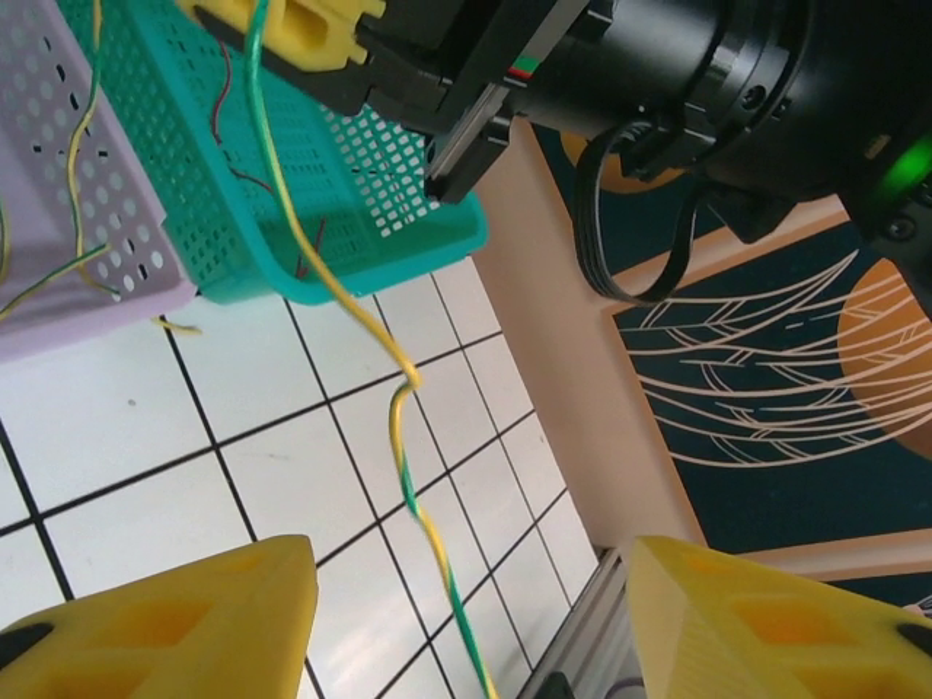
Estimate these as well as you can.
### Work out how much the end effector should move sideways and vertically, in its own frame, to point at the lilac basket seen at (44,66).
Left: 0.22 m, then up: 0.07 m

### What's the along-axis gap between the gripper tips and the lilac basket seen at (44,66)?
0.25 m

